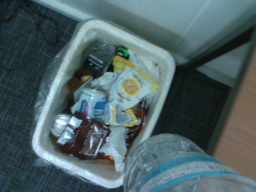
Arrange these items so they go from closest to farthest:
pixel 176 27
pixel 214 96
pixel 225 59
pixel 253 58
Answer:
1. pixel 253 58
2. pixel 176 27
3. pixel 225 59
4. pixel 214 96

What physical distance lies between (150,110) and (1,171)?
0.59 metres

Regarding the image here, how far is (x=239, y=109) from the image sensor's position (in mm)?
342

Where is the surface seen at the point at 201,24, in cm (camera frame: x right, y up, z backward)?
(13.8, 13.4, -63.0)

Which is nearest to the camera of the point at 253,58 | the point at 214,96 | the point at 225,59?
the point at 253,58

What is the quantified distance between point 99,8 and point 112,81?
21.9cm

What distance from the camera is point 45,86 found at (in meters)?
0.69

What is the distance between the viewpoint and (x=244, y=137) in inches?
13.42

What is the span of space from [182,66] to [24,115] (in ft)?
1.70

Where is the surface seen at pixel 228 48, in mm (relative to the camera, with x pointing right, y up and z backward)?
(161, 76, -538)

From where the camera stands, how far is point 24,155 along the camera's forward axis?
3.497 ft

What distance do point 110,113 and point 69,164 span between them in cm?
13.5

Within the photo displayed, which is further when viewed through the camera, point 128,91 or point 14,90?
point 14,90

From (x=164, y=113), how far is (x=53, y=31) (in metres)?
0.44

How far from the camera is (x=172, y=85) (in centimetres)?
103.4

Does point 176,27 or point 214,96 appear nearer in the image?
point 176,27

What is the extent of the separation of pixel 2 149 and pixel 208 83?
681 mm

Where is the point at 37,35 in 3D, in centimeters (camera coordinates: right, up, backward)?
(-28.9, 19.4, -106.5)

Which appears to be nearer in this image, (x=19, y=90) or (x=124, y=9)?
(x=124, y=9)

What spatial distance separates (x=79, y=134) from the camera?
2.409 ft

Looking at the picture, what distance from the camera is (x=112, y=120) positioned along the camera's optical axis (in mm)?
722

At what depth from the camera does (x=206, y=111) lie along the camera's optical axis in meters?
1.06

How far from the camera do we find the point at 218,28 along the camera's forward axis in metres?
0.61
